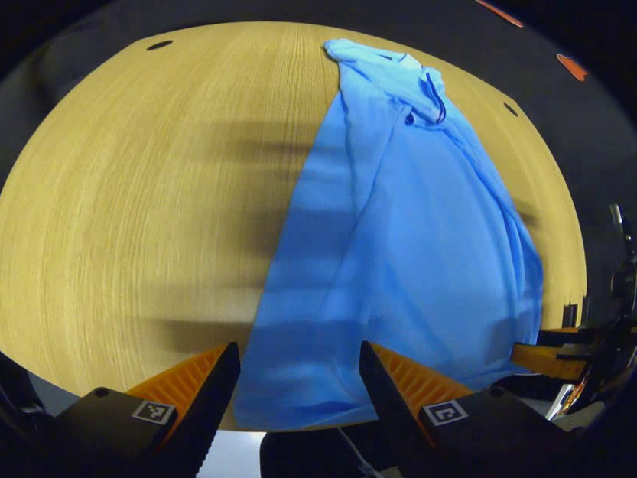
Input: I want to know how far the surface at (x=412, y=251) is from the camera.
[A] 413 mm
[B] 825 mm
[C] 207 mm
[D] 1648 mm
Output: C
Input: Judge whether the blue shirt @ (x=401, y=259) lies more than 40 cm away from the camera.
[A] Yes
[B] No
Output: B
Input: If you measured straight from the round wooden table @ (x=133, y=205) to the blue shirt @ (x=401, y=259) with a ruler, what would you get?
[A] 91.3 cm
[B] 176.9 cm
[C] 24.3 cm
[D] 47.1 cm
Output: C
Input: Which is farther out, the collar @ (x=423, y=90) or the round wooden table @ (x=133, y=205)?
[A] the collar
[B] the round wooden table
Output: A
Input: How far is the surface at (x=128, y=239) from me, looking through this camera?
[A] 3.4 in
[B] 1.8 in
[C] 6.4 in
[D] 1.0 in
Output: C
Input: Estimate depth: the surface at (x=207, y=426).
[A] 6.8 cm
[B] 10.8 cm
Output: A
